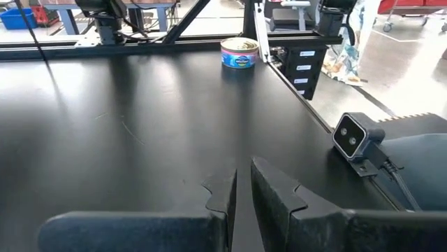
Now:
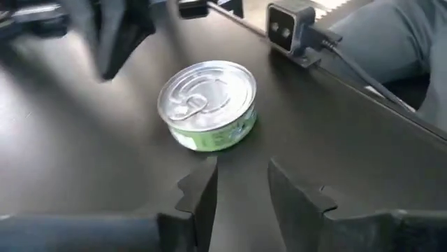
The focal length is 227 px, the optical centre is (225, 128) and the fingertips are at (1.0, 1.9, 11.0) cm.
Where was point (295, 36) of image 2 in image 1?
[359, 147]
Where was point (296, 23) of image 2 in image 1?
[365, 138]
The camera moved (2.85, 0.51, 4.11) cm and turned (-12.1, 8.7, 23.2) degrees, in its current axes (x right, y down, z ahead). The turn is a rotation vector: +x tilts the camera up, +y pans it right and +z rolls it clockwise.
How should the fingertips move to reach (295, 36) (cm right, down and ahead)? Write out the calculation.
In image 1: (359, 147)
Lens distortion: small
Without the rotation = (359, 147) rotated by (12.1, -8.7, -23.2) degrees = (307, 55)
Disparity in y = 55 − 36 = 19 px
Pixels from centre = 55 − 128 = -73 px
Depth = (focal length × move down − pixels from centre × move ahead) / disparity = (227 × 0.51 − (-73) × 4.11) / 19 = (115.77 − (-300.03)) / 19 = 415.8 / 19 = 21.9 cm
Right of the camera = (x − centre x) × depth / focal length = (295 − 225) × 21.9 / 227 = 6.8 cm
Down from the camera = (y − centre y) × depth / focal length = (36 − 128) × 21.9 / 227 = -8.9 cm
Offset = (right, down, depth) − fingertips = (6.8, -8.9, 21.9) − (1.0, 1.9, 11.0) = (5.8, -10.8, 10.9) cm
Between the fingers? no
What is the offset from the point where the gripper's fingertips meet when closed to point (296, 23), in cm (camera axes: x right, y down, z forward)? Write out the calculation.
In image 1: (365, 138)
Lens distortion: small
Without the rotation = (365, 138) rotated by (12.1, -8.7, -23.2) degrees = (310, 44)
Disparity in y = 44 − 23 = 21 px
Pixels from centre = 44 − 128 = -84 px
Depth = (focal length × move down − pixels from centre × move ahead) / disparity = (227 × 0.51 − (-84) × 4.11) / 21 = (115.77 − (-345.24)) / 21 = 461.01 / 21 = 22.0 cm
Right of the camera = (x − centre x) × depth / focal length = (296 − 225) × 22.0 / 227 = 6.9 cm
Down from the camera = (y − centre y) × depth / focal length = (23 − 128) × 22.0 / 227 = -10.2 cm
Offset = (right, down, depth) − fingertips = (6.9, -10.2, 22.0) − (1.0, 1.9, 11.0) = (5.9, -12.1, 11.0) cm
Between the fingers? no
